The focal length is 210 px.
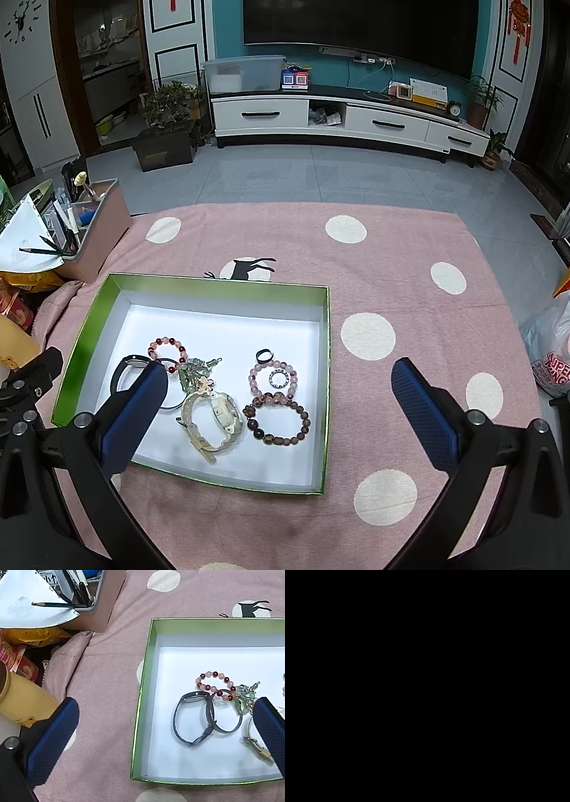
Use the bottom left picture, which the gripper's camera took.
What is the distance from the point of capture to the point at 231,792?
9.56 inches

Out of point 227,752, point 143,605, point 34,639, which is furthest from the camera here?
point 143,605

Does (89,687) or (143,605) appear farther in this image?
(143,605)

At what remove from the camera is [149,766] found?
278mm

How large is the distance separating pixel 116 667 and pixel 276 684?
255 mm

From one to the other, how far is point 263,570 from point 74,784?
1.790 feet

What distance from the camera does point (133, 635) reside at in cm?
36.6

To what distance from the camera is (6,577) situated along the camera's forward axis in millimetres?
325

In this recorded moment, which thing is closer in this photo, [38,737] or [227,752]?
[38,737]

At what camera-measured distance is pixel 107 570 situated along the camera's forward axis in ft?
1.123

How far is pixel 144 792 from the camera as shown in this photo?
0.882 ft

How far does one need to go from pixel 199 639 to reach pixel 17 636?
28.7cm

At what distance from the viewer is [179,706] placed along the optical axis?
0.302 metres

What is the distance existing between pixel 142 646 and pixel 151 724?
135mm

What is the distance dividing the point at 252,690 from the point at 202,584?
0.777 ft

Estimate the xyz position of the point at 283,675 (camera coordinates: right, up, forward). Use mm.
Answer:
(214, 6, 279)

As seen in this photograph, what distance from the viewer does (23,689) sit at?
26.5 cm

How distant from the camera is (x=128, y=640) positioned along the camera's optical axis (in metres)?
0.364

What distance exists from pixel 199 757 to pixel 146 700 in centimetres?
10.4

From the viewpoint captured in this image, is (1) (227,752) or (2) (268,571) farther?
(2) (268,571)

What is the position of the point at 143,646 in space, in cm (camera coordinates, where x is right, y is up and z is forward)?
(0.1, 6.6, 35.4)

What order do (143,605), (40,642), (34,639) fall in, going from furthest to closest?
(143,605) > (40,642) > (34,639)

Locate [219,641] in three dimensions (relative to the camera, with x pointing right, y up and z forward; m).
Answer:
(0.116, 0.065, 0.303)
